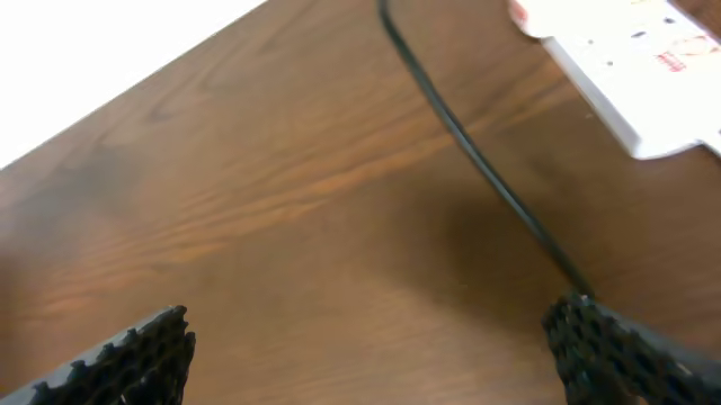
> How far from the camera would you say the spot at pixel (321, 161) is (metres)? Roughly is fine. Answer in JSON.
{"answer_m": 0.32}
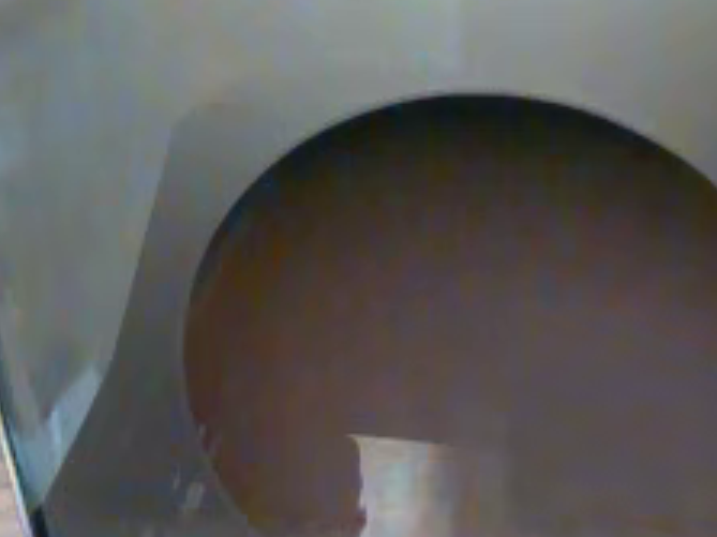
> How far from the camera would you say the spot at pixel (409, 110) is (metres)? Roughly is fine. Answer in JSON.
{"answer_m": 0.07}
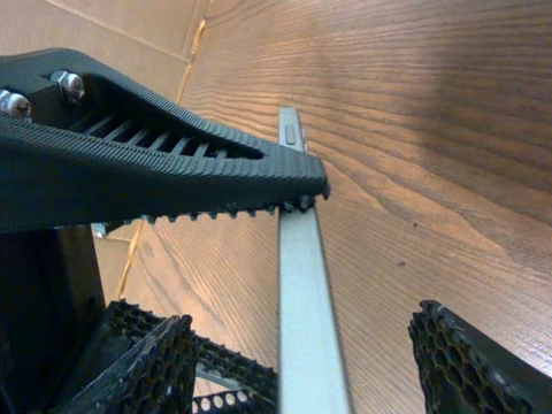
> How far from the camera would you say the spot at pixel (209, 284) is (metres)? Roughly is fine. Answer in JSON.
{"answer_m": 0.46}
